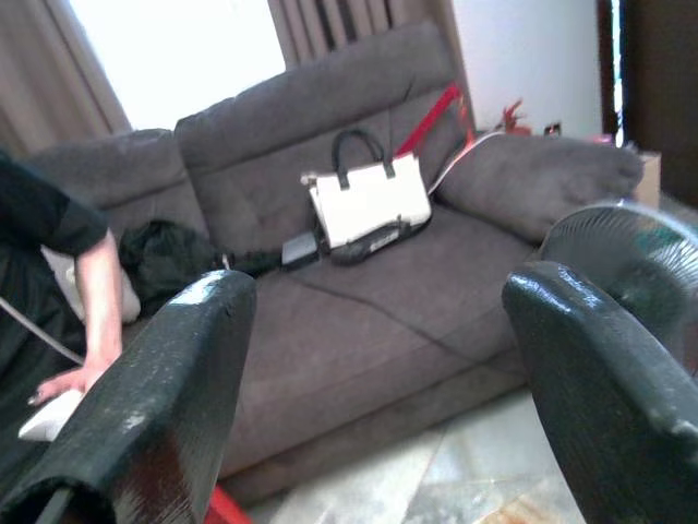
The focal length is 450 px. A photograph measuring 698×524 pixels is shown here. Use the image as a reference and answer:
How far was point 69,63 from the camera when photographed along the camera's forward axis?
1.32 m

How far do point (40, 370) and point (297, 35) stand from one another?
1254mm

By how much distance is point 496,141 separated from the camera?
1177mm

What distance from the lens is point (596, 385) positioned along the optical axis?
0.220ft

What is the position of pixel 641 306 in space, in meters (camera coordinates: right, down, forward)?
(0.440, 0.070, 0.665)

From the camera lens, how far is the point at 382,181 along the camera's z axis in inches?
44.98

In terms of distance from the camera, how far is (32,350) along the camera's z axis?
1.950 feet

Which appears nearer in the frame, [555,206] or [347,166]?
[555,206]

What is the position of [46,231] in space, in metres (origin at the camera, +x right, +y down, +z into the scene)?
(-0.441, -0.041, 0.640)

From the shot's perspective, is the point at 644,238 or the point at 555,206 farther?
the point at 555,206

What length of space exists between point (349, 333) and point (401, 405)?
0.22 metres

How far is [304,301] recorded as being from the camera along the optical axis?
94.2cm

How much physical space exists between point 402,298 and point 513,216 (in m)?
0.30

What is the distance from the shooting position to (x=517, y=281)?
0.10 m

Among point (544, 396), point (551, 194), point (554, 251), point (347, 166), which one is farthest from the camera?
point (347, 166)

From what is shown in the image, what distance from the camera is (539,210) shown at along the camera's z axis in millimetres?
882

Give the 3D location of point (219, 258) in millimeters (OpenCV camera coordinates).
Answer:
(-329, -5, 1112)

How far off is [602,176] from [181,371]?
97.8 centimetres

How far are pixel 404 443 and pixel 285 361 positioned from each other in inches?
16.46

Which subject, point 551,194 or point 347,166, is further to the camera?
point 347,166

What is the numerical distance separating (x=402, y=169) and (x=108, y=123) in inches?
37.78

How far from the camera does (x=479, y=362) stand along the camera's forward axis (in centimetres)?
93.4

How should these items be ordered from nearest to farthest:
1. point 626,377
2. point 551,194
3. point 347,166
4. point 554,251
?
point 626,377 < point 554,251 < point 551,194 < point 347,166
